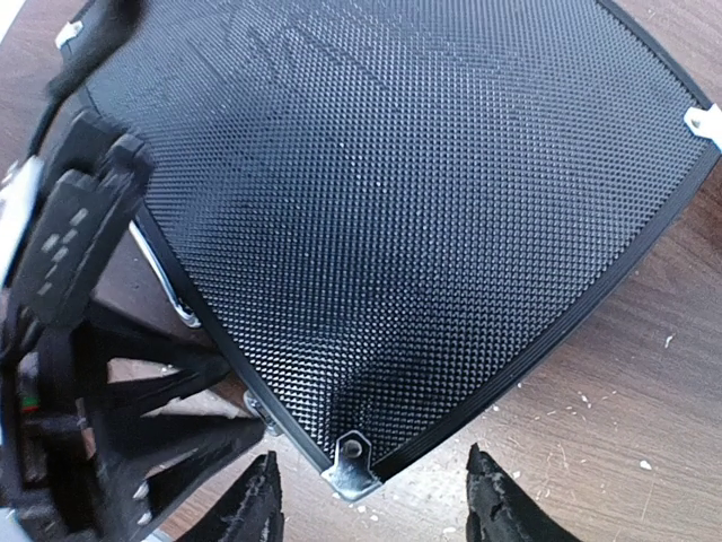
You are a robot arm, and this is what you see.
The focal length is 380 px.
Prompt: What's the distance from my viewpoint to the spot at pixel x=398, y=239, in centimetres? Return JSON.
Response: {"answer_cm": 11.5}

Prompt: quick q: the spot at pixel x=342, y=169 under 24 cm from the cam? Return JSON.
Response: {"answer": true}

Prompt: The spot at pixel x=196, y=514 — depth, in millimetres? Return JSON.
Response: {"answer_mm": 187}

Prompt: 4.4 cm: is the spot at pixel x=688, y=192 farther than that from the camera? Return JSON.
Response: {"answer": true}

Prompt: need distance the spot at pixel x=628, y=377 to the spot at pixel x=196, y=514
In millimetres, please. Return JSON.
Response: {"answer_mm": 258}

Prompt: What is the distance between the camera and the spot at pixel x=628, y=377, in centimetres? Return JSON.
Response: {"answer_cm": 15.5}

